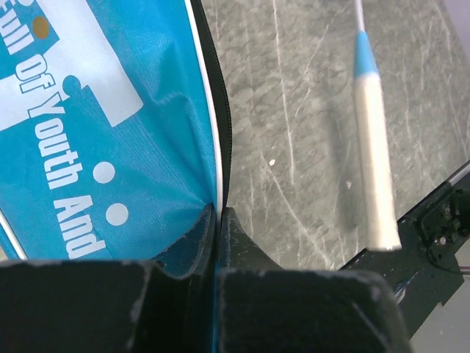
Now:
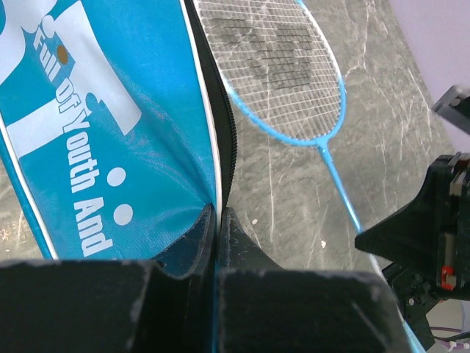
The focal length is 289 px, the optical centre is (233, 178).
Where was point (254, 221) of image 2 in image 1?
[272, 162]
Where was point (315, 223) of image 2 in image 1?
[338, 161]
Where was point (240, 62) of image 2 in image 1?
out of view
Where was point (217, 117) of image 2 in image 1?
moved
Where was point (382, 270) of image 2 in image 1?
[409, 211]
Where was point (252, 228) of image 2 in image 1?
[270, 170]
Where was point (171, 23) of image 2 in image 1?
out of view
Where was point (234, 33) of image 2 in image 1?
out of view
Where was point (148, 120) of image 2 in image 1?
moved
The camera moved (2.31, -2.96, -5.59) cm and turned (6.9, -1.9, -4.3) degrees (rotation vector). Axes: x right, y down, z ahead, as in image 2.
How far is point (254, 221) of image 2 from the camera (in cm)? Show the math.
Match in image 1: (272, 162)
Lens distortion: small
With the camera's turn undone = (272, 162) rotated by (-6.9, 1.9, 4.3) degrees = (282, 200)
Disparity in x = 282 − 254 = 28 px
Pixels from centre = 282 − 233 = 49 px
Depth = (focal length × move right − pixels from centre × move ahead) ÷ disparity = (289 × 2.31 − 49 × (-5.59)) ÷ 28 = (667.59 − (-273.91)) ÷ 28 = 941.5 ÷ 28 = 33.6 cm
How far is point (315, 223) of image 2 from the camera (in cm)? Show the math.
Match in image 1: (338, 161)
Lens distortion: small
With the camera's turn undone = (338, 161) rotated by (-6.9, 1.9, 4.3) degrees = (349, 204)
Disparity in x = 349 − 315 = 34 px
Pixels from centre = 349 − 233 = 116 px
Depth = (focal length × move right − pixels from centre × move ahead) ÷ disparity = (289 × 2.31 − 116 × (-5.59)) ÷ 34 = (667.59 − (-648.44)) ÷ 34 = 1316.03 ÷ 34 = 38.7 cm
